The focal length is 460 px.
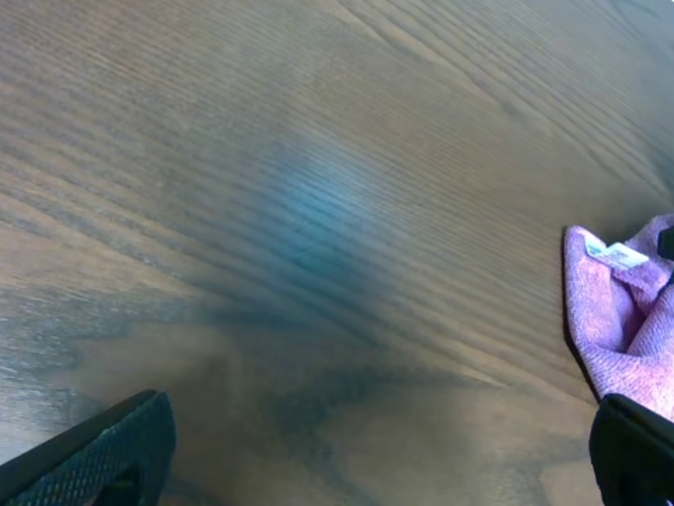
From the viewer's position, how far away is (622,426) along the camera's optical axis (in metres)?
0.078

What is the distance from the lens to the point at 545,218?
0.269 meters

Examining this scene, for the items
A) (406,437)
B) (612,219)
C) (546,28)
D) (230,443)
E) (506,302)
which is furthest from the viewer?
(546,28)

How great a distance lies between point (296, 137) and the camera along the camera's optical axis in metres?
0.221

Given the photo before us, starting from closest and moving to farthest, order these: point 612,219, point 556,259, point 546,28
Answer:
point 556,259, point 612,219, point 546,28

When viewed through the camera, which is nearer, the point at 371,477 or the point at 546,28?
the point at 371,477

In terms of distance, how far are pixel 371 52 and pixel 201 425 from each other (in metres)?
0.213

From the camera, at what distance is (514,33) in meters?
0.334

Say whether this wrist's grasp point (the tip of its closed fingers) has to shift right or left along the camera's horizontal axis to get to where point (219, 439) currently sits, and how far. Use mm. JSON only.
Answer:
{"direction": "left", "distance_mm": 48}

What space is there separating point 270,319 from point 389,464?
7.5 cm

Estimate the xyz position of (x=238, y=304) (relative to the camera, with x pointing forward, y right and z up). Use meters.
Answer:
(0.181, -0.038, -0.020)

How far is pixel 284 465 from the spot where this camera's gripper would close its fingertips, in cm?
8.7

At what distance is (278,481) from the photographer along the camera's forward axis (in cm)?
16.3

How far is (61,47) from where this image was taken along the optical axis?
19.3 centimetres

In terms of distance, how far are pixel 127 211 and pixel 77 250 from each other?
0.072ft

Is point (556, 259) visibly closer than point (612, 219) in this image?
Yes

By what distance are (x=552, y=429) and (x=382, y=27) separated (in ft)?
0.803

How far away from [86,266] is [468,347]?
0.534ft

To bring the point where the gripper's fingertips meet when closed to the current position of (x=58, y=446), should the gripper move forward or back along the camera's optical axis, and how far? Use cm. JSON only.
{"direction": "back", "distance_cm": 2.2}

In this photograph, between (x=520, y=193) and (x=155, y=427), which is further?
(x=520, y=193)

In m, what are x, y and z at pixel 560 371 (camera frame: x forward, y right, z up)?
(0.230, 0.118, -0.063)

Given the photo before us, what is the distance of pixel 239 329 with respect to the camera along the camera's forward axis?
0.584 feet

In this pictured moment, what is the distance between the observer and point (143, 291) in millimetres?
171

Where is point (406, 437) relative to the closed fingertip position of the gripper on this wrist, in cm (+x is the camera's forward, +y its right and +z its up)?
(9.1, 2.1, -4.2)

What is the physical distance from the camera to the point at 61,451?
0.071m

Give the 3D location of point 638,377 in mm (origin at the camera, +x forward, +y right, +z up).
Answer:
(230, 162, -67)

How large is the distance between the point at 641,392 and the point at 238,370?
20.9 cm
